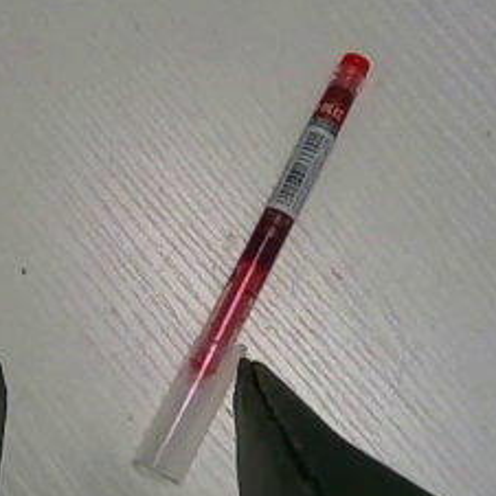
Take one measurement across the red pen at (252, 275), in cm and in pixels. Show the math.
Actual size ~ 14.1 cm
Endpoints: (156, 473), (360, 55)
Size in the image = sqrt((360 - 156)**2 + (473 - 55)**2) = 465 px
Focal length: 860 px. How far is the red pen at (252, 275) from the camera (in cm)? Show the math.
Depth = focal length * actual size / size in the image = 860 * 14.1 / 465 = 26.1 cm
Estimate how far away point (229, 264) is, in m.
0.259
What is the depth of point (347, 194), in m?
0.264
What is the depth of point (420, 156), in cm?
26.7
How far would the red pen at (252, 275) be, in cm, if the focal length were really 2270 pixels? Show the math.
Depth = focal length * actual size / size in the image = 2270 * 14.1 / 465 = 68.8 cm
